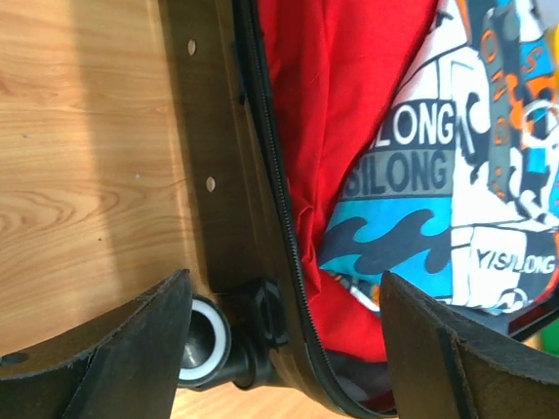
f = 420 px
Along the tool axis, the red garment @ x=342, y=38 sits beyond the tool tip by 0.124 meters.
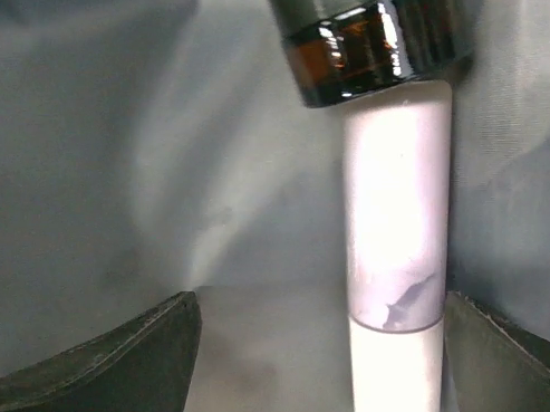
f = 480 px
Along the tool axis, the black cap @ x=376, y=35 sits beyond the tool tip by 0.019 meters.
